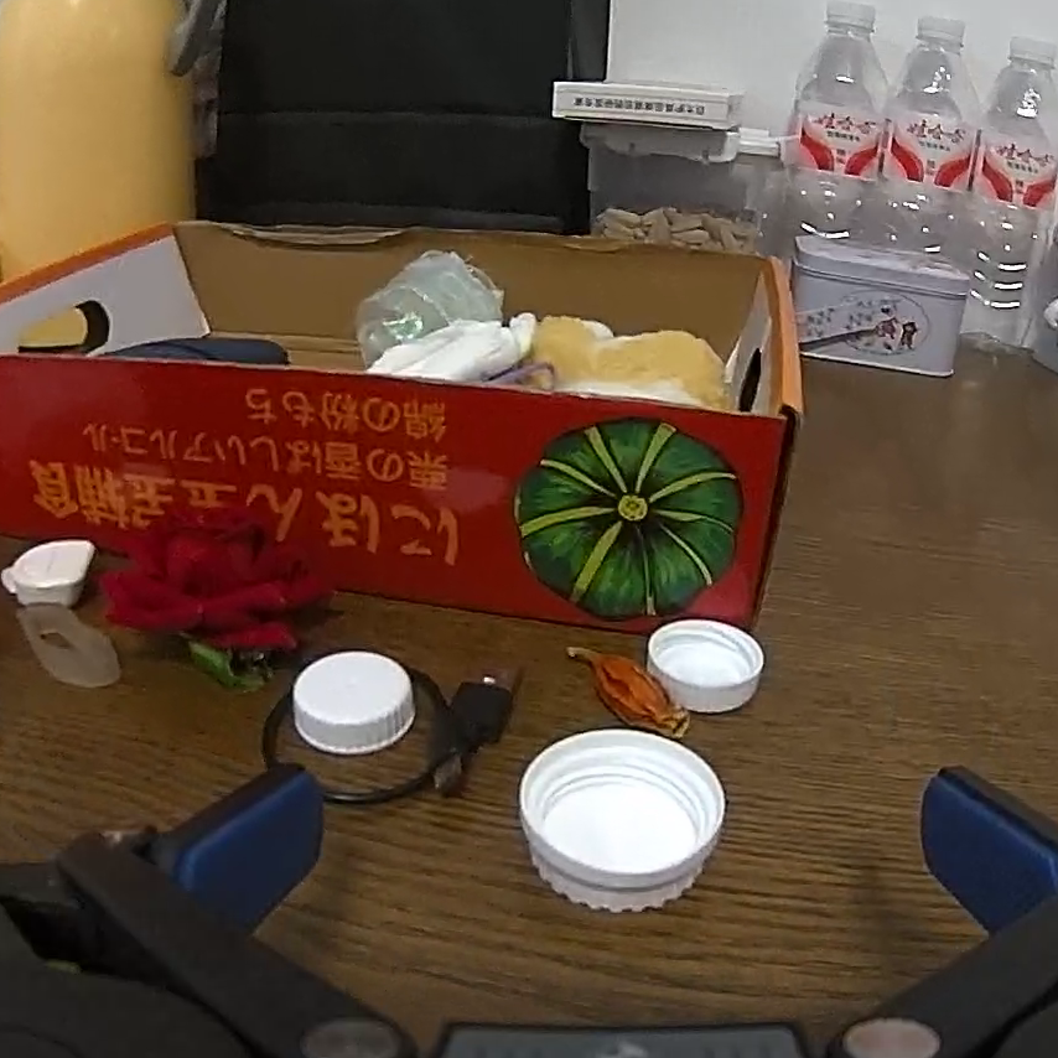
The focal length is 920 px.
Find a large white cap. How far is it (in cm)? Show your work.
Location: (621, 834)
Edge pixels: (519, 821), (725, 821)
Size in the image = 725 - 519 = 206 px
Physical size: about 4.2 cm
Depth = focal length * physical size / size in the image = 920 * 4.2 / 206 = 18.8 cm
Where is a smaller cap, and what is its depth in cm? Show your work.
Location: (705, 667)
Edge pixels: (646, 667), (763, 667)
Size in the image = 763 - 646 = 117 px
Physical size: about 3.1 cm
Depth = focal length * physical size / size in the image = 920 * 3.1 / 117 = 24.4 cm
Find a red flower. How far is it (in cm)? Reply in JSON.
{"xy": [216, 586], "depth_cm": 22.3}
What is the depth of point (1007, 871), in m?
0.107
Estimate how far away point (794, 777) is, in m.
0.217
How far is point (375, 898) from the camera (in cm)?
17.4
